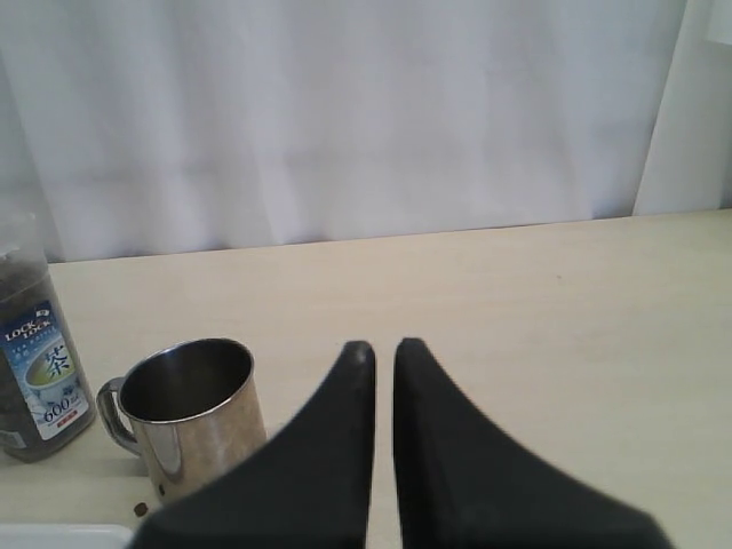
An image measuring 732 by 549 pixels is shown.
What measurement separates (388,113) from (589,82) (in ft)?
0.74

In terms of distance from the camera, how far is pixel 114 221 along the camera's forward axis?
718mm

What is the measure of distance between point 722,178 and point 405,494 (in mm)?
748

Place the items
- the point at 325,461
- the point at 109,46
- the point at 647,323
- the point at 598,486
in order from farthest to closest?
the point at 109,46, the point at 647,323, the point at 598,486, the point at 325,461

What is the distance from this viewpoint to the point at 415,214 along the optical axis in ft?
2.29

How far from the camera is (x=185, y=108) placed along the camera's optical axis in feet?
2.12

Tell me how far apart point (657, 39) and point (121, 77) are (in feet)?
1.94

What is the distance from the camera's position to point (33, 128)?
66.1 centimetres

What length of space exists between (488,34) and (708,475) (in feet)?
1.50

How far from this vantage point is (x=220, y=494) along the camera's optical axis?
60mm

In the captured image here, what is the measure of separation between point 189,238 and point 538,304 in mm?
439

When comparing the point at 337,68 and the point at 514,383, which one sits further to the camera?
the point at 337,68

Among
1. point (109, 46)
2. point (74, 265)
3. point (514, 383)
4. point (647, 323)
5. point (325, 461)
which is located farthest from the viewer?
point (74, 265)

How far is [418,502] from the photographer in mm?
74

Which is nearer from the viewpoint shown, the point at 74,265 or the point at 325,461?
the point at 325,461

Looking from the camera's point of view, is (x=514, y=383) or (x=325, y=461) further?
(x=514, y=383)

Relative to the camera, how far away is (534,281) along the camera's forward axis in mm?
580

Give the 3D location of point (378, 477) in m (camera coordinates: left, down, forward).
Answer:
(-0.008, 0.147, 0.369)

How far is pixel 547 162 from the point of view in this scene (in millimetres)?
670

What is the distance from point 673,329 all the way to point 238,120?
49.3cm

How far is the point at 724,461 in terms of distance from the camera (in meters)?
0.36

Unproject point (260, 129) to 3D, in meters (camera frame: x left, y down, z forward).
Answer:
(0.122, -0.142, 0.657)

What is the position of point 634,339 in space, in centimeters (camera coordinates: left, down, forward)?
(-22.8, 7.4, 48.2)
